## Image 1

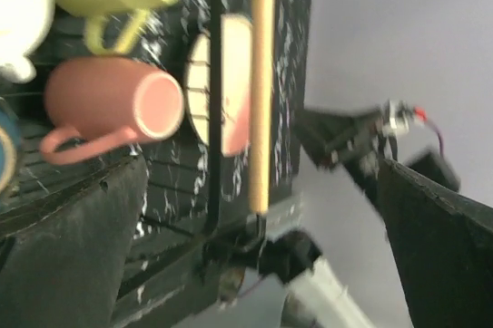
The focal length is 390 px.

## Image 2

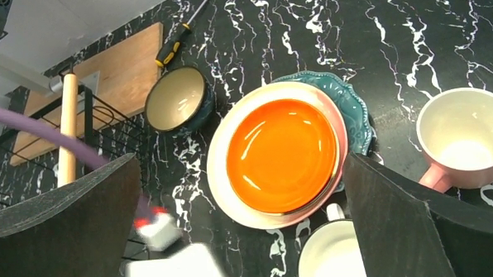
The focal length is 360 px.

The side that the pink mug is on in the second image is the right.
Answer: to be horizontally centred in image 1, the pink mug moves right.
